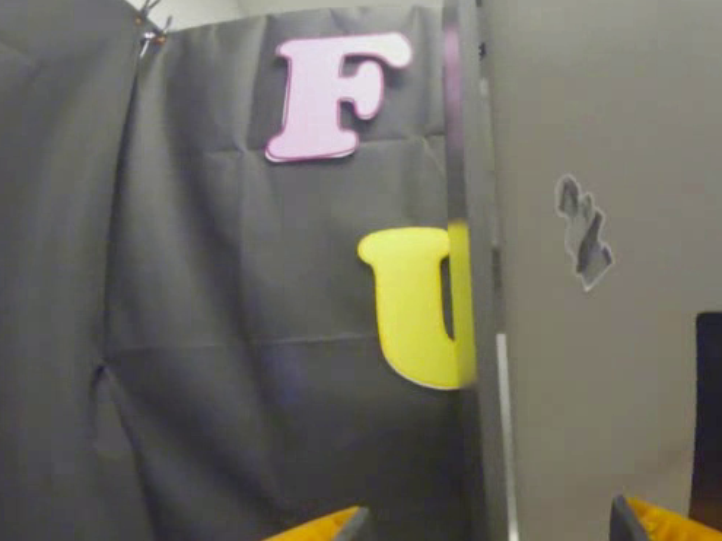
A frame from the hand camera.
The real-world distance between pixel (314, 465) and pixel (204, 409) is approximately 231mm.
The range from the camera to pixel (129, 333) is 790mm.
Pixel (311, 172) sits 881mm from the camera.
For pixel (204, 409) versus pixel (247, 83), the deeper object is pixel (247, 83).
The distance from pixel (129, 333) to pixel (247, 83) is 613mm.
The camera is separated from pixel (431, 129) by 877mm.
